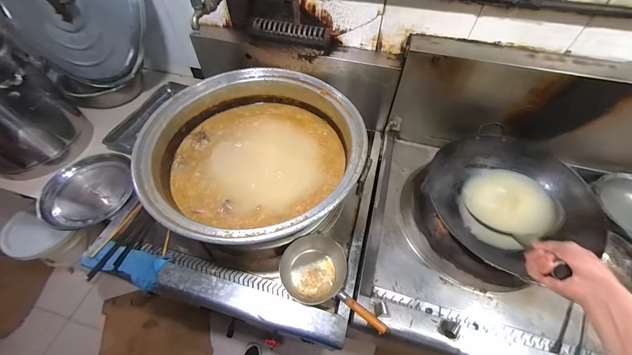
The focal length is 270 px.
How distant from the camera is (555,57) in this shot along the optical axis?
857 millimetres

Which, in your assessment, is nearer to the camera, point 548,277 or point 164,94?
point 548,277

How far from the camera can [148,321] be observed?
55.06 inches

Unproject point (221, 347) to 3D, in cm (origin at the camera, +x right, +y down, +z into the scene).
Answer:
(-47.9, 86.0, 135.3)

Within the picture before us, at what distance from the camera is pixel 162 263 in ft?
2.789

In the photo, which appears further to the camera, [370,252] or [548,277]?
[370,252]

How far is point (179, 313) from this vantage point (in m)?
1.377

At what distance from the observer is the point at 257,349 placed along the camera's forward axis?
1349 millimetres

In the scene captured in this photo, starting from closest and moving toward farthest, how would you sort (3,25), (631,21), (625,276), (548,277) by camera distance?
(548,277) → (631,21) → (625,276) → (3,25)

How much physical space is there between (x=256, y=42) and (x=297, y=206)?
2.089 feet

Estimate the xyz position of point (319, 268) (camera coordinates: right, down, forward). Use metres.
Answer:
(0.012, 0.300, 0.886)

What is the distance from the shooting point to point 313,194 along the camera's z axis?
0.895m

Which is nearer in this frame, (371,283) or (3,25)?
(371,283)

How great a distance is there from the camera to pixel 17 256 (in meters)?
1.241

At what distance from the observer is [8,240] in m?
1.228

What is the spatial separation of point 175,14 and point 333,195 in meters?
1.031

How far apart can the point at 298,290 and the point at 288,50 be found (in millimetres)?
867

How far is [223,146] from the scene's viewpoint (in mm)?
1001

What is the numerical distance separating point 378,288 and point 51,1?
1.540 metres

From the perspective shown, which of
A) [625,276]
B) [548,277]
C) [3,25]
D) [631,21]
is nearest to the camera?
[548,277]

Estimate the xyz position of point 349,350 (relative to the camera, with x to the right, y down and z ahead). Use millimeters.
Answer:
(174, 893, 1383)

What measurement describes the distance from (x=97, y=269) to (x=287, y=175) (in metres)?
0.642

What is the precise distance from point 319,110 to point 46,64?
1.212 meters
